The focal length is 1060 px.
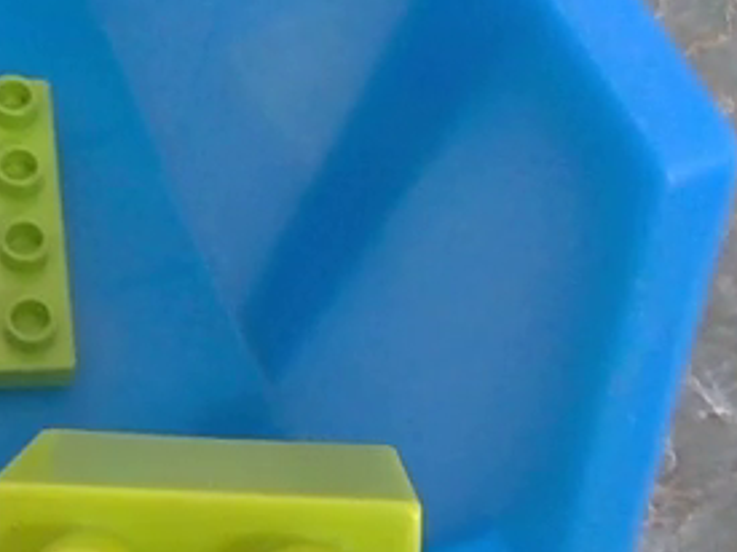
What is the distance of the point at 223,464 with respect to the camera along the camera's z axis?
0.269 ft

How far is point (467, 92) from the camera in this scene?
0.126 m

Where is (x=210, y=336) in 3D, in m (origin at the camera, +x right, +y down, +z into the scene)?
(-0.031, 0.012, 0.204)

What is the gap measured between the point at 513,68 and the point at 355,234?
43mm

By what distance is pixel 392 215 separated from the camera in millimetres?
145

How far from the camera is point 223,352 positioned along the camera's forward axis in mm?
203

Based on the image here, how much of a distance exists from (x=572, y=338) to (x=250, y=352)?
0.310ft

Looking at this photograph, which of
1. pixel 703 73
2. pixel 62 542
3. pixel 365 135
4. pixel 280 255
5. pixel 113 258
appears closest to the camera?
pixel 62 542

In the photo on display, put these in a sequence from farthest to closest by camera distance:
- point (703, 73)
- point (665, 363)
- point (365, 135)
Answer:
point (703, 73), point (365, 135), point (665, 363)

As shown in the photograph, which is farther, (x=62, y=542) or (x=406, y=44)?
(x=406, y=44)

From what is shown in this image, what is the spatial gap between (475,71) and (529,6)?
0.010m

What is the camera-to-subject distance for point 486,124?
0.408 ft

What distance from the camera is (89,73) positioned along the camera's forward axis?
223 mm

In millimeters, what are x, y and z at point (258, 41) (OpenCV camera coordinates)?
(-17, -36, 164)

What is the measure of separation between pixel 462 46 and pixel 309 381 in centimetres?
7.5

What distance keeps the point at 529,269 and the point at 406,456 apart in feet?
0.150

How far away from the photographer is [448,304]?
139 mm

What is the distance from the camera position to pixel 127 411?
0.632 ft

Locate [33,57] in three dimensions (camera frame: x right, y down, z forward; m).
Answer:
(-0.072, -0.047, 0.221)

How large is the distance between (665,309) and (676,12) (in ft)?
0.674

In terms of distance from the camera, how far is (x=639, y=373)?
0.388 feet

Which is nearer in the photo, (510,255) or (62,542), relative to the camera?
(62,542)

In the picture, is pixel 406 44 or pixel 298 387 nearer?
pixel 406 44
